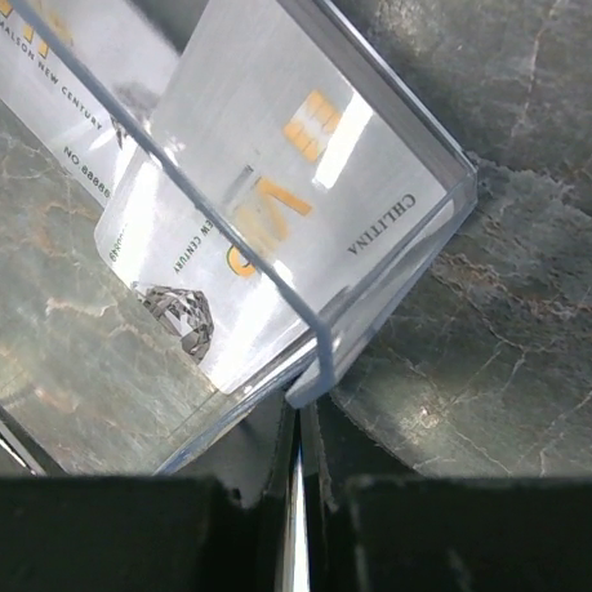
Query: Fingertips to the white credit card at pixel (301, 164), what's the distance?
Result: 6.1 cm
